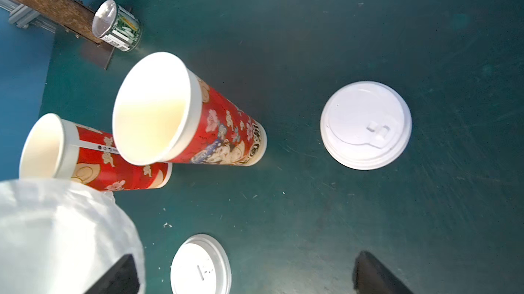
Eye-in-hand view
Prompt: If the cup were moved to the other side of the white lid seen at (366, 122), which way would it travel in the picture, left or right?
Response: Right

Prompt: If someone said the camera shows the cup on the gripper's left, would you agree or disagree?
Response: Agree

